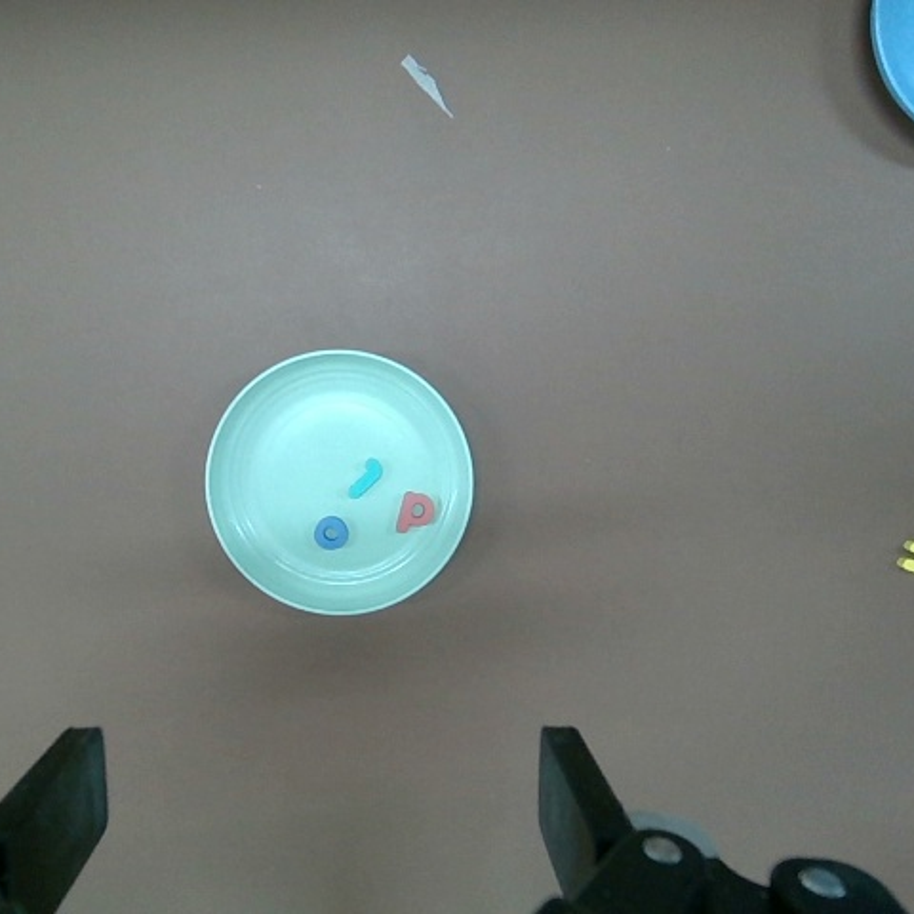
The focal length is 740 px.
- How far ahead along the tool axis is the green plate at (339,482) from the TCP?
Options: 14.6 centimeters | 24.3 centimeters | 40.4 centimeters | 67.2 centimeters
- 40.4 centimeters
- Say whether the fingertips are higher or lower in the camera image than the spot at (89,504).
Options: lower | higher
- lower
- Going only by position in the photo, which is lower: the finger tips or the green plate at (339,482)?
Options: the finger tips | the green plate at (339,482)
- the finger tips
